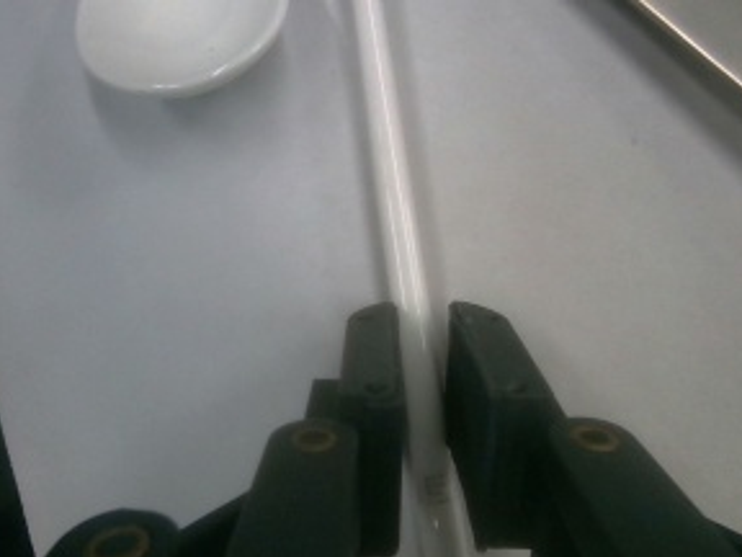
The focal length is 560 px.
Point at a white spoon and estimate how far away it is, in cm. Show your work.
Pixel: (166, 47)
Edges: (78, 47), (269, 47)
Size in the image = 269 - 78 = 191 px
Actual size: about 3.6 cm
Depth = focal length * actual size / size in the image = 560 * 3.6 / 191 = 10.6 cm
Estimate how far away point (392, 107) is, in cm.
12.1
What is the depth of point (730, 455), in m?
0.108
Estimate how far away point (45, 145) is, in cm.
12.3
